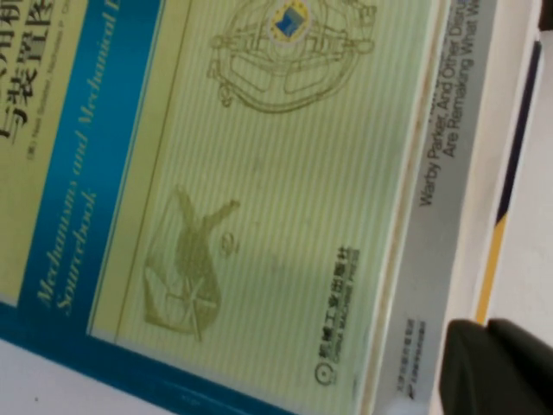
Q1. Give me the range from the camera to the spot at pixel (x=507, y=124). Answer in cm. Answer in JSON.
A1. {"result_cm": 20.2}

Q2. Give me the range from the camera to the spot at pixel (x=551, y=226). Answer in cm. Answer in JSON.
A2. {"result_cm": 27.0}

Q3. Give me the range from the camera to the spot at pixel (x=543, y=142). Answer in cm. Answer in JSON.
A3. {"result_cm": 27.9}

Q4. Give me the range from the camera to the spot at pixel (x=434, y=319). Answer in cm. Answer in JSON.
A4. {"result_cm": 18.0}

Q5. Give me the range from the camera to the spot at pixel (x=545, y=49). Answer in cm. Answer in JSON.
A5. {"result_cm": 28.5}

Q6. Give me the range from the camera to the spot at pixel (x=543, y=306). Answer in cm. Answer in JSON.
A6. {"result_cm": 26.5}

